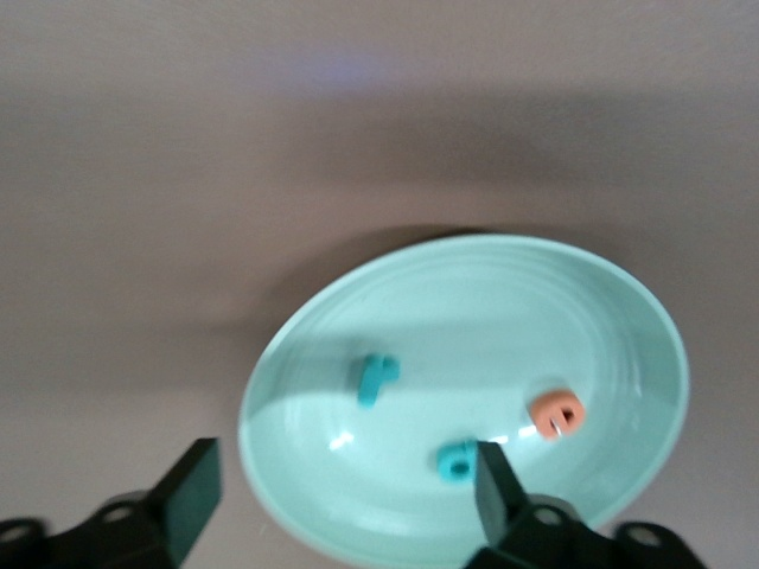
Teleop check — nudging the hand 1.9 centimetres forward, would it still be short of the pale green plate seen at x=474, y=296? Write 1 for yes and 0 for no.
1
Do we move right or left to line up with the pale green plate seen at x=474, y=296?
right
wrist camera vertical offset from the gripper's centerline to the pale green plate seen at x=474, y=296
up by 5.1 centimetres
